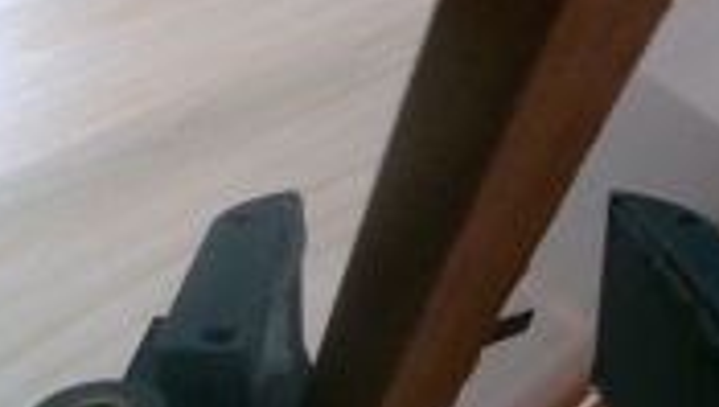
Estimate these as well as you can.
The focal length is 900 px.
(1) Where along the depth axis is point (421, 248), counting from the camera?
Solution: Depth: 7 centimetres.
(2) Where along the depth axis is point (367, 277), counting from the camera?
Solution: Depth: 7 centimetres.
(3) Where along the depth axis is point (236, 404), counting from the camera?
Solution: Depth: 7 centimetres.
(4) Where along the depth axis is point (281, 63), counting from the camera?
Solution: Depth: 38 centimetres.
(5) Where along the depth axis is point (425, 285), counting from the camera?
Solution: Depth: 7 centimetres.
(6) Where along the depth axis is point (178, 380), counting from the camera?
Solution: Depth: 7 centimetres.
